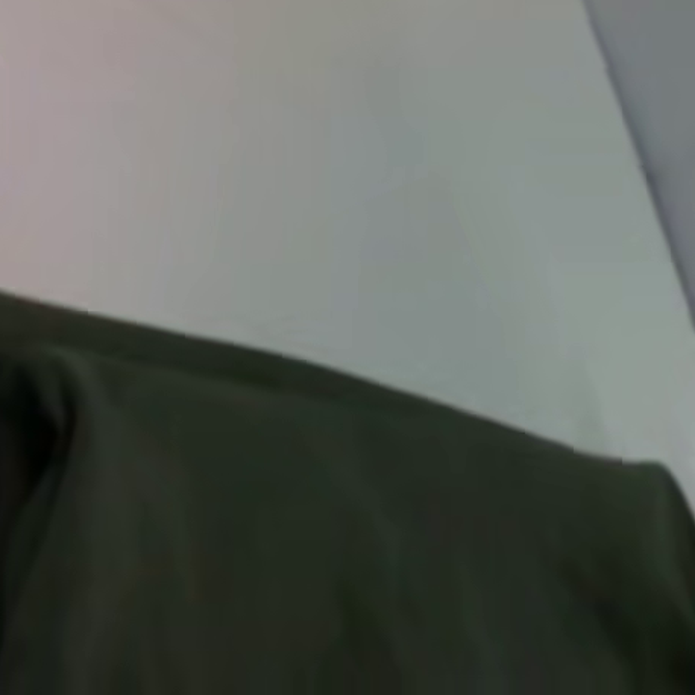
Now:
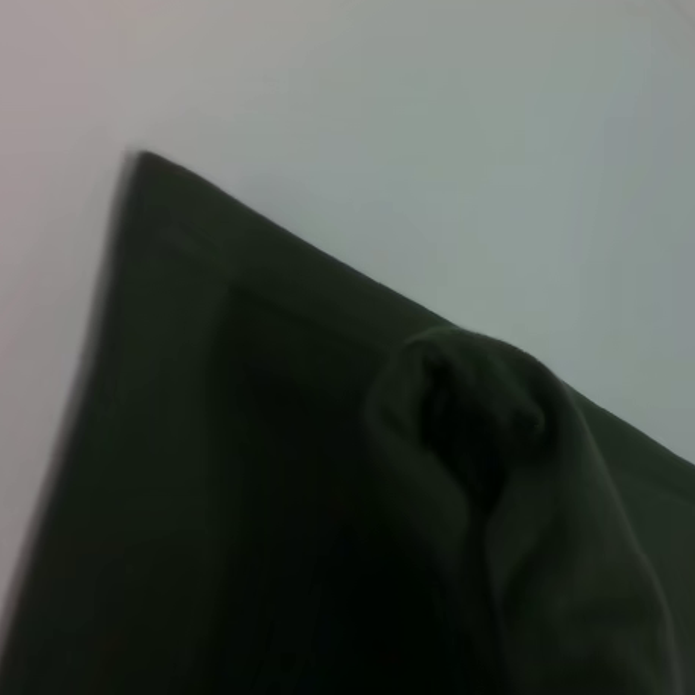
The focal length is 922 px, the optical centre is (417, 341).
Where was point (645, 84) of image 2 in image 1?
[185, 31]
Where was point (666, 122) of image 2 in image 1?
[216, 65]
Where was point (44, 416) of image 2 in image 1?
out of view
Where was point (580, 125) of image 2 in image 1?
[121, 69]
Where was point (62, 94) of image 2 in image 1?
out of view
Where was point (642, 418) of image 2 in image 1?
[256, 335]
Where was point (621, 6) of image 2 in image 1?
out of view
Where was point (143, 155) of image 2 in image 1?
out of view
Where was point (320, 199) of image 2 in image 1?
out of view
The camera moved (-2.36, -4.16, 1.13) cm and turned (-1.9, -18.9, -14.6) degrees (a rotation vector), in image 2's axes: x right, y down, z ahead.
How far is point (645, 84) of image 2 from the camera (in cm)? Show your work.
In image 1: (185, 31)
Lens distortion: small
Corrected for the turn = (185, 31) rotated by (1.9, 18.9, 14.6) degrees = (579, -9)
Disparity in y = -9 - 84 = -93 px
Pixels from centre = -9 - 341 = -350 px
Depth = (focal length · move down - pixels from centre · move ahead) / disparity = (922 · (-4.16) - (-350) · 1.13) / (-93) = (-3835.52 - (-395.5)) / (-93) = -3440.02 / (-93) = 37.0 cm
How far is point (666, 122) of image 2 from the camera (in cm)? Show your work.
In image 1: (216, 65)
Lens distortion: small
Corrected for the turn = (216, 65) rotated by (1.9, 18.9, 14.6) degrees = (601, 29)
Disparity in y = 29 - 122 = -93 px
Pixels from centre = 29 - 341 = -312 px
Depth = (focal length · move down - pixels from centre · move ahead) / disparity = (922 · (-4.16) - (-312) · 1.13) / (-93) = (-3835.52 - (-352.56)) / (-93) = -3482.96 / (-93) = 37.5 cm
